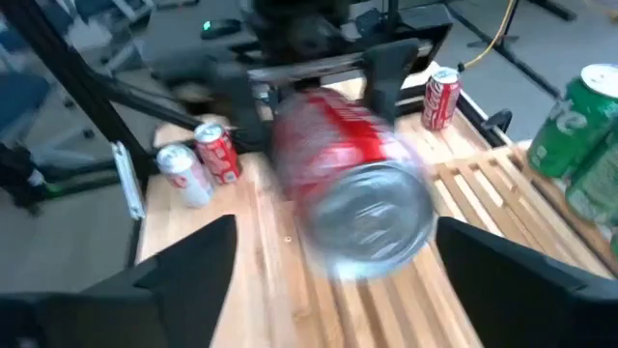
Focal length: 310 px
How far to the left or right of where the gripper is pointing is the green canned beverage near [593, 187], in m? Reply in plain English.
The lateral move that lines the hand up with the green canned beverage near [593, 187] is 0.266 m to the right.

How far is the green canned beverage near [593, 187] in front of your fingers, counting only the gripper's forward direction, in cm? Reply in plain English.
Measured along the approach axis, the fingertips are short of the green canned beverage near [593, 187] by 18.9 cm.

